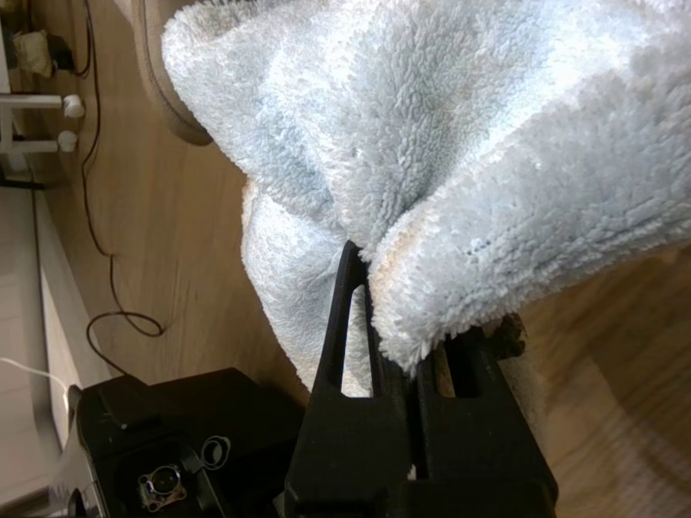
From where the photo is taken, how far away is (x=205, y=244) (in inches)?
29.22

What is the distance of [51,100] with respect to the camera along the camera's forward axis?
111.2 cm

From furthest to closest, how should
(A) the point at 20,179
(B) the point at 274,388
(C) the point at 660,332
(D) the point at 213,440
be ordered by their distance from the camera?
(A) the point at 20,179 → (B) the point at 274,388 → (D) the point at 213,440 → (C) the point at 660,332

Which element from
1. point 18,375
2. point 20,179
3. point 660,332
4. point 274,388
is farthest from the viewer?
point 18,375

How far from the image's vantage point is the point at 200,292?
77.9 cm

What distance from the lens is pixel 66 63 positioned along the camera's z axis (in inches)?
45.79

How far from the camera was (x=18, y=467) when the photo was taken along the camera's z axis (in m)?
2.256

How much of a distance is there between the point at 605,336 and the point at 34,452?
272.6 cm

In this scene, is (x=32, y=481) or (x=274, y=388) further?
(x=32, y=481)

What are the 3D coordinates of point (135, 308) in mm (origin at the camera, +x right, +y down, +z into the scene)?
(-456, 108, 1078)

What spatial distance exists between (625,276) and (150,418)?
0.366m

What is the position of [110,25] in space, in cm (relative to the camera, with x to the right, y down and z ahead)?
(-43.6, -43.5, 91.8)

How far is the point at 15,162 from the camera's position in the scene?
1700 millimetres

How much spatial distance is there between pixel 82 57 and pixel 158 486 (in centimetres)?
106.0

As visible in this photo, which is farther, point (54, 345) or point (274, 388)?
point (54, 345)

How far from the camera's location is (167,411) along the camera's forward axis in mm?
421

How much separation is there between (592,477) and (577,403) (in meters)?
0.050

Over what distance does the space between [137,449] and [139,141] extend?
0.670 m

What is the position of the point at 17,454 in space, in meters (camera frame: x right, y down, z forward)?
(-1.514, 0.906, 2.277)

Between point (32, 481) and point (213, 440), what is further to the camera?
point (32, 481)

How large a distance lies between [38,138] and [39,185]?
0.296 m

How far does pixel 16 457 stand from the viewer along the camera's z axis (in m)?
2.271

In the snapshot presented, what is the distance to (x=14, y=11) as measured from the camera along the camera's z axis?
4.665ft
